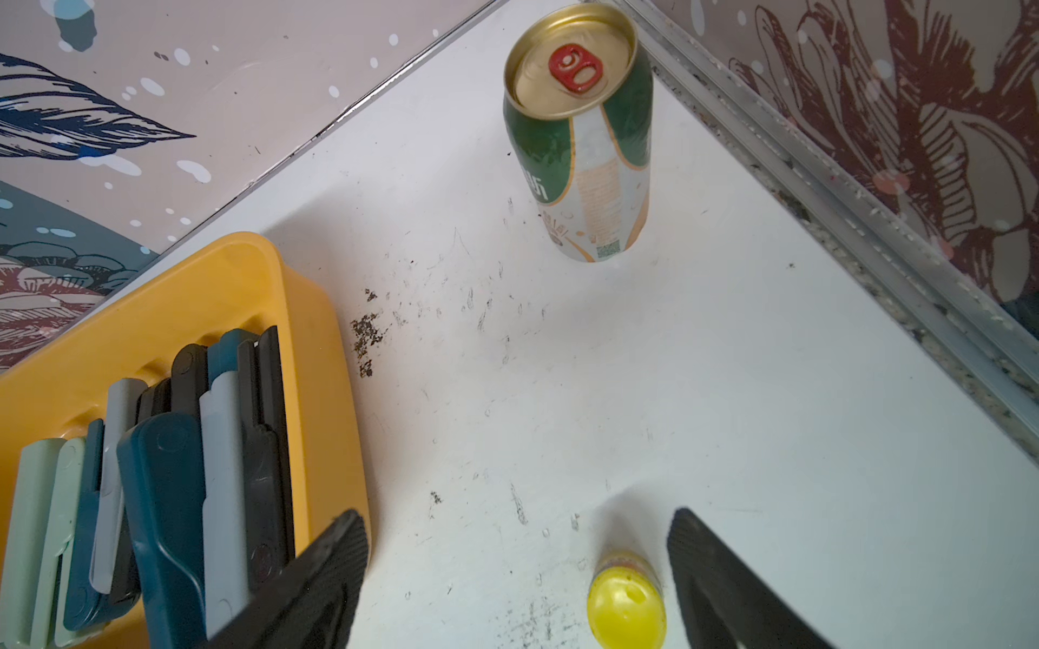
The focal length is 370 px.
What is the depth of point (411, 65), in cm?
38.3
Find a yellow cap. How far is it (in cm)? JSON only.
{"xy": [625, 604], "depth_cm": 15.7}
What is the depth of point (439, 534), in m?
0.223
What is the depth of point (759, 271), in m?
0.212
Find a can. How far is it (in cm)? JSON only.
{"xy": [579, 75], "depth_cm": 14.4}
